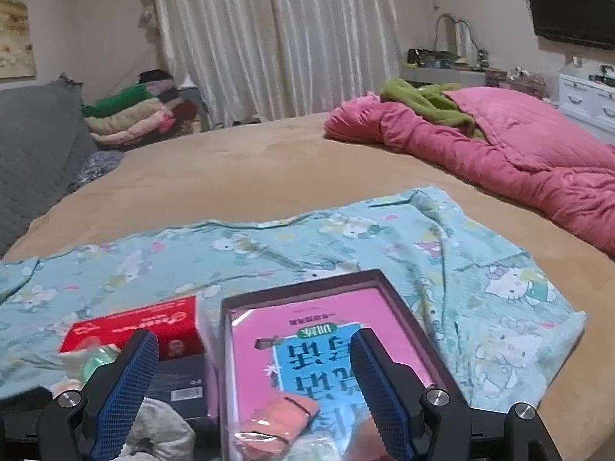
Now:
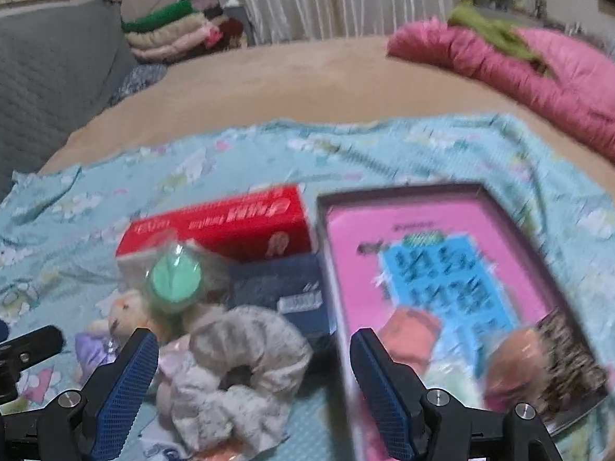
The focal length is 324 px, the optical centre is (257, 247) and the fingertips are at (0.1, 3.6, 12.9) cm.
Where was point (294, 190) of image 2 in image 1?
[194, 301]
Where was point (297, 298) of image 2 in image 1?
[185, 391]
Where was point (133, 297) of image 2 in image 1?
[73, 384]
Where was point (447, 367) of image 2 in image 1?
[314, 442]
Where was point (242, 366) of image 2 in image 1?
[144, 438]
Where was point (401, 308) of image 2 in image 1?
[281, 395]
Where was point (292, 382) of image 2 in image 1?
[181, 452]
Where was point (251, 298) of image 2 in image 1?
[153, 389]
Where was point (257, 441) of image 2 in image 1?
out of view
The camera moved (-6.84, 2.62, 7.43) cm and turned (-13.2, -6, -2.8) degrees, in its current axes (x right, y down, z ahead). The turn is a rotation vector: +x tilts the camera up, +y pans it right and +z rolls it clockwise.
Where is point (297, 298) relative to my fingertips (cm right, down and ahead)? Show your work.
Match in image 1: (185, 391)
Lens distortion: too large to triangulate
Estimated depth ≈ 22.4 cm
Right of the camera = (x - centre x) * depth / focal length = (297 - 257) * 22.4 / 324 = 2.8 cm
Down from the camera = (y - centre y) * depth / focal length = (298 - 247) * 22.4 / 324 = 3.5 cm
From the fingertips = (right, down, depth) - fingertips = (2.8, 3.5, 22.4) - (0.1, 3.6, 12.9) = (2.7, -0.1, 9.5) cm
Is that point where the fingertips would close? no
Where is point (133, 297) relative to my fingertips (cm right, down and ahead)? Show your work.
Match in image 1: (73, 384)
Lens distortion: too large to triangulate
Estimated depth ≈ 26.2 cm
Right of the camera ≈ -10.6 cm
Down from the camera ≈ 4.2 cm
From the fingertips = (right, down, depth) - fingertips = (-10.6, 4.2, 26.2) - (0.1, 3.6, 12.9) = (-10.7, 0.6, 13.3) cm
Is that point where the fingertips would close? no
